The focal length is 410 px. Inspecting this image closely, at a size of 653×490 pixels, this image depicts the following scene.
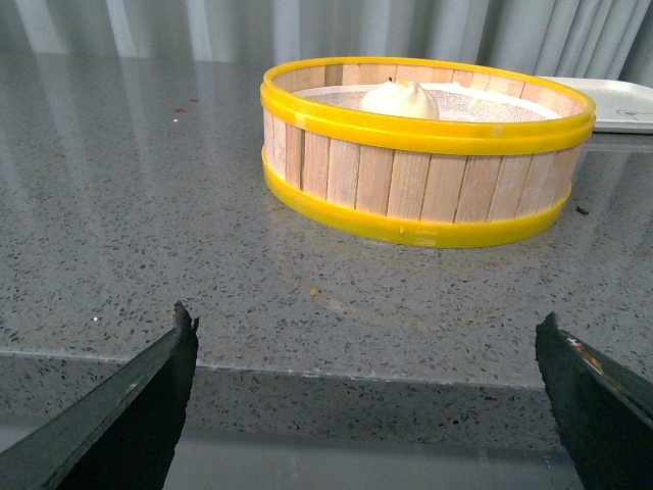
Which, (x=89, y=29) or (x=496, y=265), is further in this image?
(x=89, y=29)

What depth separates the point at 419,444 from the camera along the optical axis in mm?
159

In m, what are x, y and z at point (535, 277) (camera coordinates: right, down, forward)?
(0.105, 0.013, 0.204)

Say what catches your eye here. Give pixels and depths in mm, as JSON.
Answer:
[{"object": "bun", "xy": [400, 99], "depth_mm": 273}]

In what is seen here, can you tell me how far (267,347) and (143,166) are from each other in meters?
0.211

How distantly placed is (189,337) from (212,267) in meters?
0.109

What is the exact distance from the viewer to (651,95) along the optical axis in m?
0.606

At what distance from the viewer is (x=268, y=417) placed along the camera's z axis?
0.523ft

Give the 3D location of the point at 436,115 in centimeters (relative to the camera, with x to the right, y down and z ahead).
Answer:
(7.7, -9.4, 28.3)

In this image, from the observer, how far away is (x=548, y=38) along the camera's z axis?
680mm

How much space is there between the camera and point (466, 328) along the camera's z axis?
0.171 m

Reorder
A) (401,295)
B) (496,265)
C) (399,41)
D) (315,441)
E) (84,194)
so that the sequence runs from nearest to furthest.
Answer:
(315,441) → (401,295) → (496,265) → (84,194) → (399,41)

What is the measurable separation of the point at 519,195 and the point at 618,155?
0.245 m

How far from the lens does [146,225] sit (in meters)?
0.233

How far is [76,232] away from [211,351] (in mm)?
126

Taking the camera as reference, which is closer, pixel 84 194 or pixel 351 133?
pixel 351 133

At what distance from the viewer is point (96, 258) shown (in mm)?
202

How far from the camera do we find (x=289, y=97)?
0.734 ft
